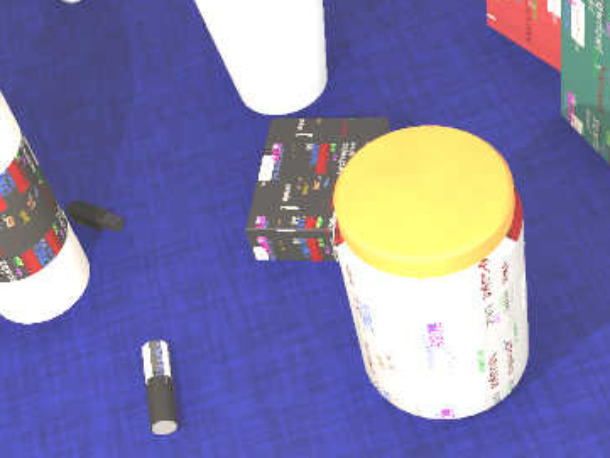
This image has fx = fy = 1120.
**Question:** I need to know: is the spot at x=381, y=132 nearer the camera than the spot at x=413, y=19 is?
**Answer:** yes

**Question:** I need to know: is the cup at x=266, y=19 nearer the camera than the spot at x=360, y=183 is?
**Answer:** no

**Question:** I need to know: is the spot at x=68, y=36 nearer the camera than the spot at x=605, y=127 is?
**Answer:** no

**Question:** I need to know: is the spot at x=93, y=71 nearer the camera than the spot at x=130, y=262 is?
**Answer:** no

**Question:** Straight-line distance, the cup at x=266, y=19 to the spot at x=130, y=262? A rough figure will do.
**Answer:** 16 cm

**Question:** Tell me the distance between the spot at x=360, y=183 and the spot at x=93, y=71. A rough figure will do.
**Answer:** 34 cm

